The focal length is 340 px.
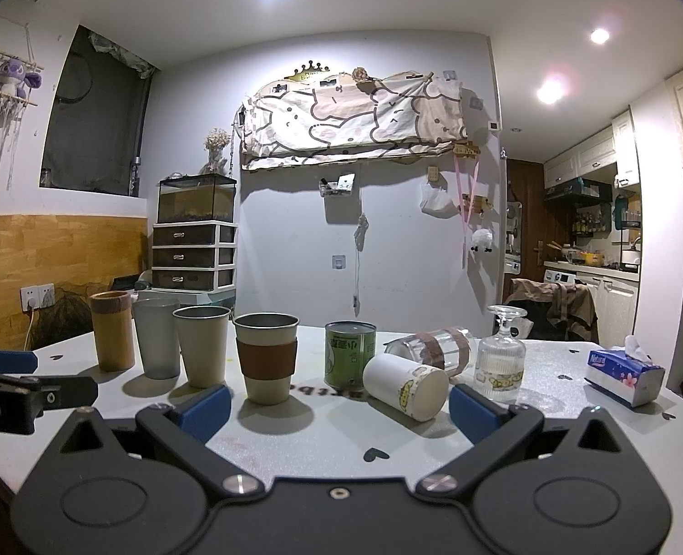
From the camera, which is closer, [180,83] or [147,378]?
[147,378]

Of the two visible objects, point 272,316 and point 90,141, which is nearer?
point 272,316

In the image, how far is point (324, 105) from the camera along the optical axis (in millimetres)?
1297

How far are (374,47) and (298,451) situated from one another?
1548 millimetres

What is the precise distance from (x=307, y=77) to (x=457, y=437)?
148.6 cm

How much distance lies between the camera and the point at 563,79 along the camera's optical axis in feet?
4.356

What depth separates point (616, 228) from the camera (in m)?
2.163

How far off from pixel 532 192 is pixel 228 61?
117.55 inches

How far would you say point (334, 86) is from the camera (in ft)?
4.227

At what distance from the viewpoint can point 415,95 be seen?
122.4 cm

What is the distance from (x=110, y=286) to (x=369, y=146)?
1261 millimetres

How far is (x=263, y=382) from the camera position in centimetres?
37.7

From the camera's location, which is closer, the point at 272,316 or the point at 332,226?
the point at 272,316

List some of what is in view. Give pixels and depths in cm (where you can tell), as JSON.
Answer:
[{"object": "stemmed glass", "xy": [501, 362]}, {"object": "green cup", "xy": [349, 353], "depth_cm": 43.7}, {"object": "white table", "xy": [335, 446], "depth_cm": 30.2}, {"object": "tissue pack", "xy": [624, 378], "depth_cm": 33.4}]

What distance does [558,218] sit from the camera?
294.8 centimetres

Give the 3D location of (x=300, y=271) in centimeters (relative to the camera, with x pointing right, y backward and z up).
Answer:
(-16.9, -140.0, 2.6)

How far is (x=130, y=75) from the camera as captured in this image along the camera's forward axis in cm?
130.3

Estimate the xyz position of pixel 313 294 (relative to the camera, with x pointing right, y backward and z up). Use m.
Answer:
(-0.116, -1.396, -0.068)
